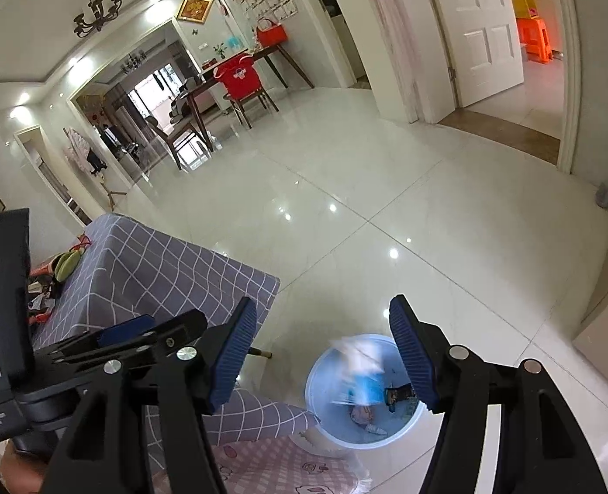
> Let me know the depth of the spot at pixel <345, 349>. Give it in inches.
About 22.2 inches.
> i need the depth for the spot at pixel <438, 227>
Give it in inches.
About 36.5 inches.
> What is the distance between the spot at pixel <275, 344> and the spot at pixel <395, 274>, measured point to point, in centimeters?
About 48.9 centimeters.
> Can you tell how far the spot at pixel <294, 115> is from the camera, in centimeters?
About 237.9 centimeters.
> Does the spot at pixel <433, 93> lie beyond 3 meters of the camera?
Nope.
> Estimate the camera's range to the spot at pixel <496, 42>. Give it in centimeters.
About 105.2 centimeters.
